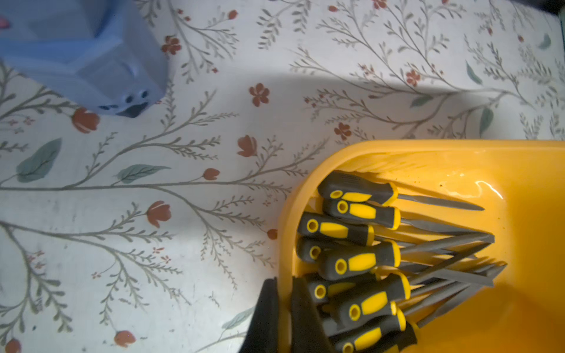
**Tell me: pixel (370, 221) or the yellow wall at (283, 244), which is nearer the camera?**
yellow wall at (283, 244)

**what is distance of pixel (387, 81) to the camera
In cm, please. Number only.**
17.6

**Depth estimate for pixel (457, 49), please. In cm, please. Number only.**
19.6

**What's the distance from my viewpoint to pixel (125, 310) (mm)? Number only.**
123

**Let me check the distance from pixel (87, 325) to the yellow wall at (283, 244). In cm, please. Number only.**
13.5

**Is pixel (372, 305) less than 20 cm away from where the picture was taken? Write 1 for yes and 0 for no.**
1

